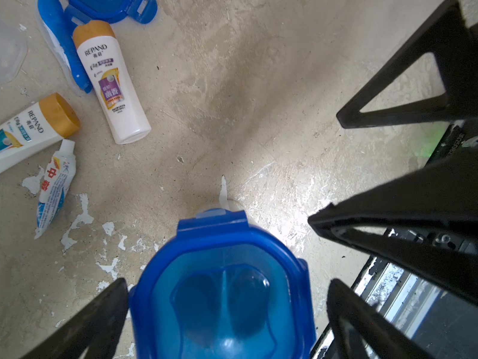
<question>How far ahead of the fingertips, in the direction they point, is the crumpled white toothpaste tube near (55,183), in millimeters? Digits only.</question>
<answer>130</answer>
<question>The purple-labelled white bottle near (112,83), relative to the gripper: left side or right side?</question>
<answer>left</answer>
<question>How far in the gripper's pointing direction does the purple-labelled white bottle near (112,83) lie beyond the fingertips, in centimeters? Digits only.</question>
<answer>16.2</answer>
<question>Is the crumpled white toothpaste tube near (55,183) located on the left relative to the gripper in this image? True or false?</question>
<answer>True</answer>
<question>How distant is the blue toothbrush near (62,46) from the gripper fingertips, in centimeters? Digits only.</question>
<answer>28.5</answer>
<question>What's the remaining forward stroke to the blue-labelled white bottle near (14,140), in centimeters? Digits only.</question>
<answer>13.8</answer>
